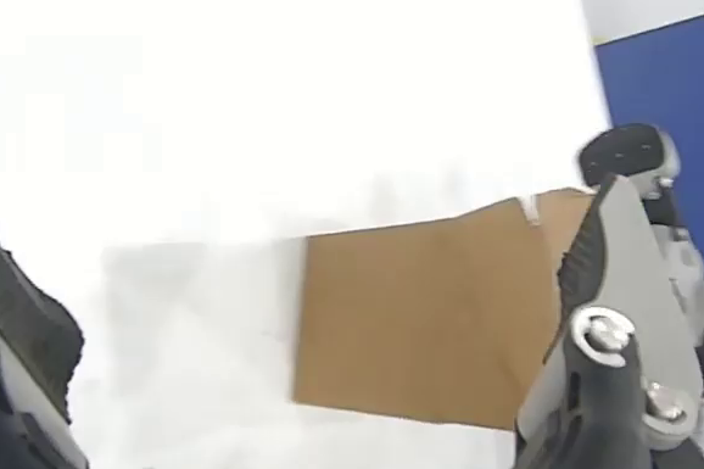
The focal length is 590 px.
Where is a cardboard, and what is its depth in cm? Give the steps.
Pixel: (437, 319)
Edges: (429, 420), (448, 219)
Span in pixels = sqrt((448 - 429)^2 + (420 - 219)^2) = 202 px
True span: about 8.2 cm
Depth = focal length * true span / span in pixels = 590 * 8.2 / 202 = 24.0 cm
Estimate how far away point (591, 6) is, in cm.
303.9
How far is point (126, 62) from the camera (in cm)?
23.9
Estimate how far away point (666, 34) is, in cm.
137.8
